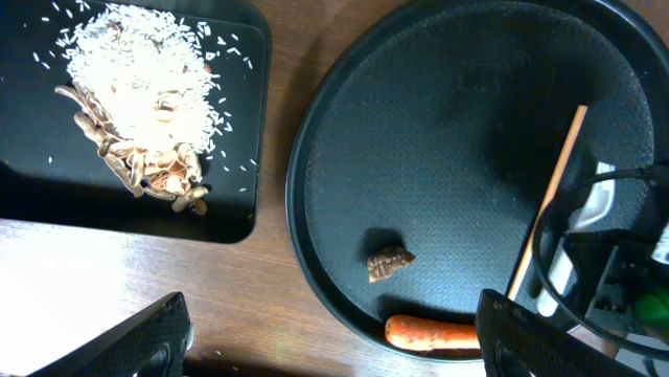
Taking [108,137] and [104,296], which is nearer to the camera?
[108,137]

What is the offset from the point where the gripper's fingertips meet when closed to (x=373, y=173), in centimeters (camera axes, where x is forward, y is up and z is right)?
(21.8, 4.8, 3.6)

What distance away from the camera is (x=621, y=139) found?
313 millimetres

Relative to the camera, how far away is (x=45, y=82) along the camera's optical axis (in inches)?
10.99

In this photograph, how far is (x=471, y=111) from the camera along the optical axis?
30.1 centimetres

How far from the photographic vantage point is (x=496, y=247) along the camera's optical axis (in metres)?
0.343

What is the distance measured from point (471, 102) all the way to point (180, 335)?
28.8 cm

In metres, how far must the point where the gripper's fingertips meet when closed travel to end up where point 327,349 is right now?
0.313

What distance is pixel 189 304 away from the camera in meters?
0.350

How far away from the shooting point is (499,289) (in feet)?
1.174

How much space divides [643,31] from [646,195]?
0.157 meters

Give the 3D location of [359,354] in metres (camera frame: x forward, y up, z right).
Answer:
(0.377, -0.184, 0.026)

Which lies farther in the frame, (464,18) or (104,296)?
(104,296)

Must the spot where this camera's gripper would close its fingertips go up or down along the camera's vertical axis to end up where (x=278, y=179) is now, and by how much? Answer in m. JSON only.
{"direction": "up", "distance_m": 0.043}

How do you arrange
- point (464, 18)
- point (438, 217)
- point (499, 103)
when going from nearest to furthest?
point (464, 18), point (499, 103), point (438, 217)

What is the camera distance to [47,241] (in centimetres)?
32.3

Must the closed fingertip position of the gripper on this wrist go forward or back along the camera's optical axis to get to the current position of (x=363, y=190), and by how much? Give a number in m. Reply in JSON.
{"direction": "forward", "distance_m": 0.223}

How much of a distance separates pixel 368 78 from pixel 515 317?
0.804 ft

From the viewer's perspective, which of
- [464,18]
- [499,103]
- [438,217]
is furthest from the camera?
[438,217]

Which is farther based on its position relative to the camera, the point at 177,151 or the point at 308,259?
the point at 308,259

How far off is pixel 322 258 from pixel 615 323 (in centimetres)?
23.6

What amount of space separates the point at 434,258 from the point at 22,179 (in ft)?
1.286

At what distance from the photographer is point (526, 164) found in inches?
12.51

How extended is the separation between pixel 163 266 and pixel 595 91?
43.6 centimetres

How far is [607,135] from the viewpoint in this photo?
12.28 inches

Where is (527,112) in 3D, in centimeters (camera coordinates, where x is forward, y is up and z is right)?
(30.3, 6.9, 17.3)

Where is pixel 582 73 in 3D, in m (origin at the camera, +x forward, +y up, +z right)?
(0.294, 0.101, 0.217)
